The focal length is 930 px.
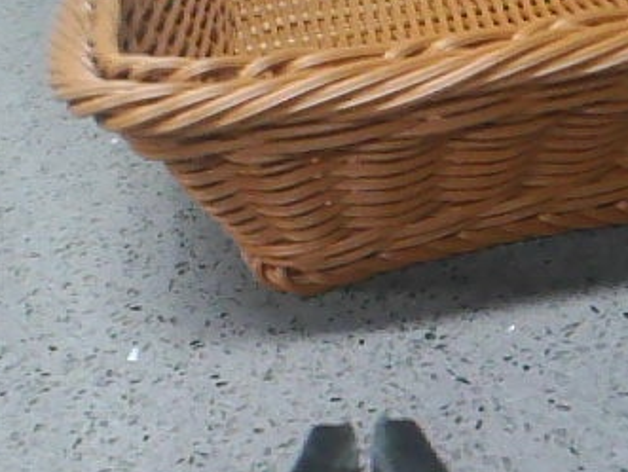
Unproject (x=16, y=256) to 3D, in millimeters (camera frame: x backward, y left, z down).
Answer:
(-255, 80, 6)

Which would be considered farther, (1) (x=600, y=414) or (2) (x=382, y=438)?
(1) (x=600, y=414)

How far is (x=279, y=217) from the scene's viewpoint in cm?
20.0

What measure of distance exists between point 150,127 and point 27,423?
0.238ft

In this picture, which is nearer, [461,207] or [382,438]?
[382,438]

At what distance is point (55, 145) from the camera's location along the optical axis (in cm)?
31.2

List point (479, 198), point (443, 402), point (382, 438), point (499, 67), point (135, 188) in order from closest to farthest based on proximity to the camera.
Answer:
point (382, 438), point (499, 67), point (443, 402), point (479, 198), point (135, 188)

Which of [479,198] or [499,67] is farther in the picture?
[479,198]

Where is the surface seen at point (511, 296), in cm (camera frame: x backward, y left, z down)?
(-21.4, -4.6, 1.4)

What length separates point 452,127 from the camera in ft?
0.591

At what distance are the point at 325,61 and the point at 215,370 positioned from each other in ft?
0.243

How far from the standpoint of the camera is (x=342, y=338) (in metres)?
0.210

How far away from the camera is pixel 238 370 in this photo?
20.5 cm

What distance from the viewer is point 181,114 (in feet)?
0.550

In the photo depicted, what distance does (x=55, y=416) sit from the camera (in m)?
0.200

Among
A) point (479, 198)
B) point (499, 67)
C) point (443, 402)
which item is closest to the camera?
point (499, 67)

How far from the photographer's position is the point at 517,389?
18.9cm

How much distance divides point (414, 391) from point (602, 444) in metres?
0.039

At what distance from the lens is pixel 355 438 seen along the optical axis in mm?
105

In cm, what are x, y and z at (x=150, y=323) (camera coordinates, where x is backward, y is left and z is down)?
(-22.3, 3.9, 2.1)

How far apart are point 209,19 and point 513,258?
151 millimetres

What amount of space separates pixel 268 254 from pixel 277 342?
2.0 cm

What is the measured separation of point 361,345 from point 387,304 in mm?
15
